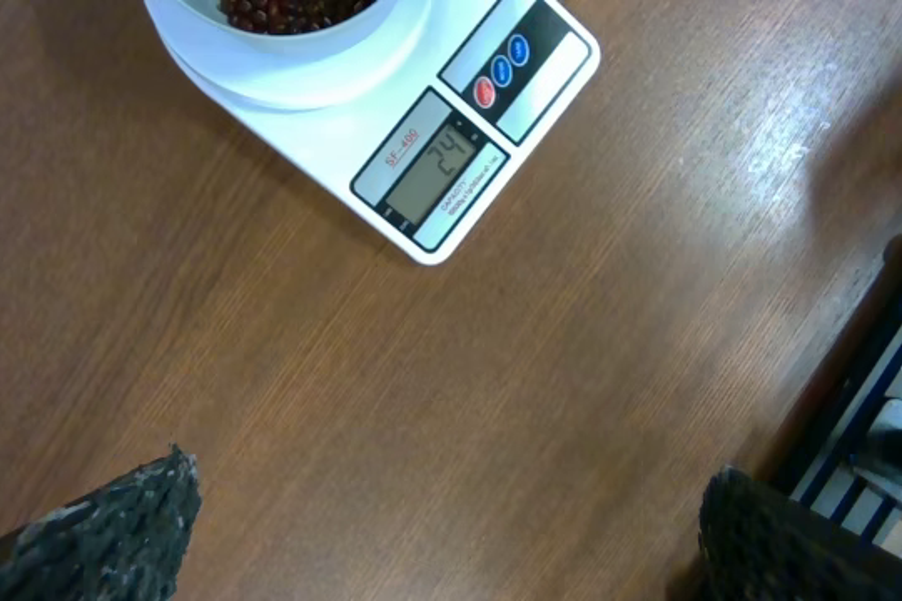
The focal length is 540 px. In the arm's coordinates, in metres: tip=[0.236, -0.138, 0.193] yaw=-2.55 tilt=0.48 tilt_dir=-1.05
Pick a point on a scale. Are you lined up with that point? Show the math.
Scale: at (411, 119)
Spot straight below the gripper: (443, 371)
Offset right in the picture ≈ -0.017 m
Offset up in the picture ≈ 0.131 m
Picture right, in the arm's axes = (cos(yaw), sin(yaw)) = (cos(-2.55), sin(-2.55)) = (-0.830, -0.558)
Picture up, in the arm's axes = (-sin(yaw), cos(yaw)) = (0.558, -0.830)
Move = offset right · picture right + offset up · picture up = -0.017 · (-0.830, -0.558) + 0.131 · (0.558, -0.830) = (0.087, -0.099) m
New position = tip + move = (0.236, -0.138) + (0.087, -0.099) = (0.323, -0.237) m
Length of the move = √(0.087² + (-0.099)²) = 0.132 m
Lined up (within 0.02 m)? 0.132 ≥ 0.02, so no
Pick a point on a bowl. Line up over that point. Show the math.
Bowl: at (314, 44)
Spot straight below the gripper: (443, 371)
Offset right in the picture ≈ -0.057 m
Offset up in the picture ≈ 0.147 m
Picture right, in the arm's axes = (cos(yaw), sin(yaw)) = (cos(-2.55), sin(-2.55)) = (-0.830, -0.558)
Picture up, in the arm's axes = (-sin(yaw), cos(yaw)) = (0.558, -0.830)
Move = offset right · picture right + offset up · picture up = -0.057 · (-0.830, -0.558) + 0.147 · (0.558, -0.830) = (0.129, -0.090) m
New position = tip + move = (0.236, -0.138) + (0.129, -0.090) = (0.365, -0.228) m
Length of the move = √(0.129² + (-0.090)²) = 0.157 m
Lined up before moving (within 0.02 m)? 0.157 ≥ 0.02, so no
